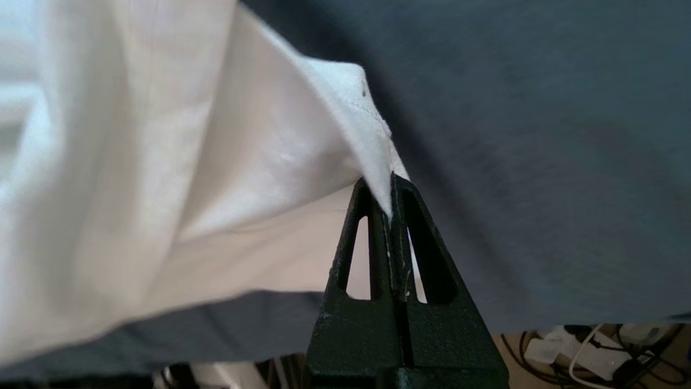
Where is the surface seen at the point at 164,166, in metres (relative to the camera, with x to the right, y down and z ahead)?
(-0.078, -0.012, 0.161)

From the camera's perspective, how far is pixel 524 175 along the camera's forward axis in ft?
0.657

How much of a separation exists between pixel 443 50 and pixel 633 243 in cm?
16.2

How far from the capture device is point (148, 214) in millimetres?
166

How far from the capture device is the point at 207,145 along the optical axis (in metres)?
0.161

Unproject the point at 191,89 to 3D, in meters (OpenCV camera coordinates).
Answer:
(-0.061, -0.042, 0.149)

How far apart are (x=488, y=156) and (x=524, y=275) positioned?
8.4 centimetres

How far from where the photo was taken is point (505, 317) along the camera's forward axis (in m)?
0.241

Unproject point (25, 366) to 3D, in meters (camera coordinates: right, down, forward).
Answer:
(-0.204, 0.110, 0.235)

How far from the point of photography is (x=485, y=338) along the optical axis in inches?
2.98

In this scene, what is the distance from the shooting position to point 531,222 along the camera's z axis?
0.691 ft

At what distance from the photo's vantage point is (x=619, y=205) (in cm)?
20.8

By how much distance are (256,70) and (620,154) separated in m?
0.194

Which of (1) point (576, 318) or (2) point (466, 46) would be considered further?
(1) point (576, 318)

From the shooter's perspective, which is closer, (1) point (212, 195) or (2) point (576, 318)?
(1) point (212, 195)

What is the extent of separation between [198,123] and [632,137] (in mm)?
218

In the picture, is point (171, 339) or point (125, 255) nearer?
point (125, 255)

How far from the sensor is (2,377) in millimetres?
240

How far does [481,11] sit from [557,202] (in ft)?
0.366

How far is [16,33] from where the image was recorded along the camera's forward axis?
5.93 inches

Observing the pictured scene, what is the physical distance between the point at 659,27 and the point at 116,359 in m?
0.363
